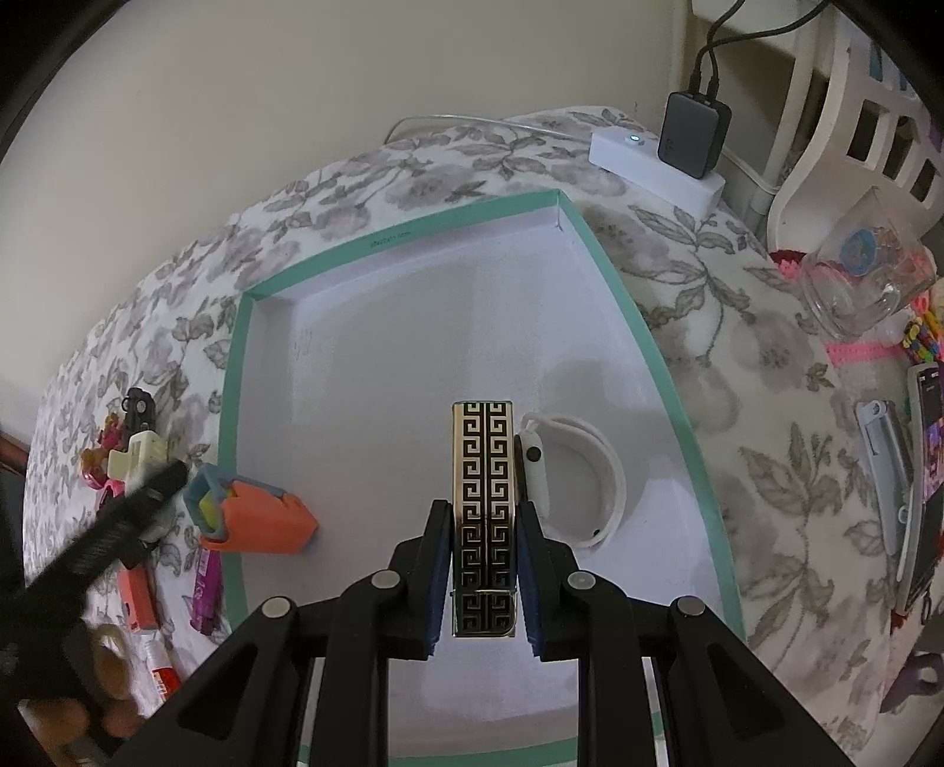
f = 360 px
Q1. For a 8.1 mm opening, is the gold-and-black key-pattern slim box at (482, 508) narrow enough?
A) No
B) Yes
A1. A

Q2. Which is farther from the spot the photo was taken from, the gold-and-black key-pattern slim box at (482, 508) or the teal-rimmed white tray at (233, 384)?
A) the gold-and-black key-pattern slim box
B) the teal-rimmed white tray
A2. B

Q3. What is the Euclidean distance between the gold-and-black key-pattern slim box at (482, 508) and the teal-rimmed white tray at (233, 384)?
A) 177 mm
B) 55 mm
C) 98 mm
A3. A

